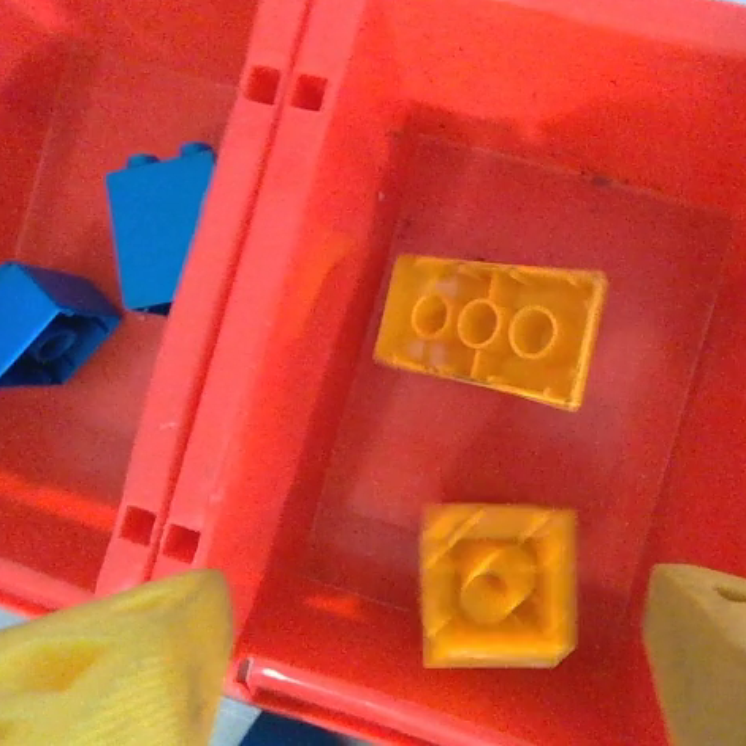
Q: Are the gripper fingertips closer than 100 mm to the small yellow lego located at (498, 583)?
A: Yes.
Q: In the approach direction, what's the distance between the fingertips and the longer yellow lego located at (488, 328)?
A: ~8.6 cm.
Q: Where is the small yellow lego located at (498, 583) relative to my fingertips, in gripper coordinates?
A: Right: 1.5 cm; down: 3.9 cm; forward: 4.3 cm.
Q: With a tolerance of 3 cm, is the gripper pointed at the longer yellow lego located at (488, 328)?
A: Yes.
